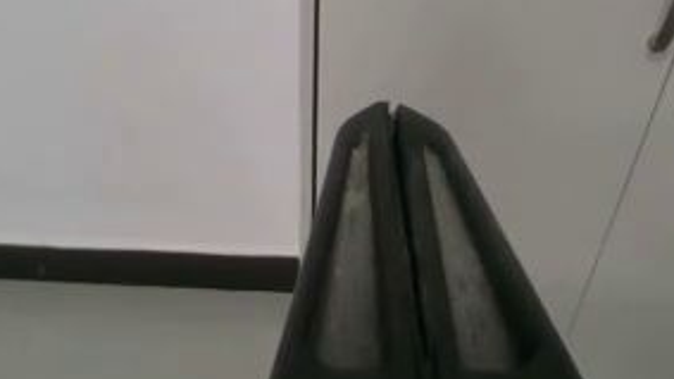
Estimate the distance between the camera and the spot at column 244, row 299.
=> About 94.2 centimeters from the camera.
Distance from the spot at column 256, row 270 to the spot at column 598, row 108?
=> About 53.9 centimeters, straight-line.
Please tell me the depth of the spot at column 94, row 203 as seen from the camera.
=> Depth: 87.5 centimeters.
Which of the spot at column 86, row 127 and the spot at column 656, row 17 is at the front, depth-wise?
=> the spot at column 656, row 17
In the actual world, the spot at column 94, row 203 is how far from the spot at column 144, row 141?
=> approx 11.5 centimeters
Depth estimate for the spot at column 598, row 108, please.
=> Depth: 47.9 centimeters.
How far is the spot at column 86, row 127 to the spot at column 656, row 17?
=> The distance is about 57.0 centimeters.
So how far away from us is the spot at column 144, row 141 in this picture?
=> Maybe 81.3 centimeters.
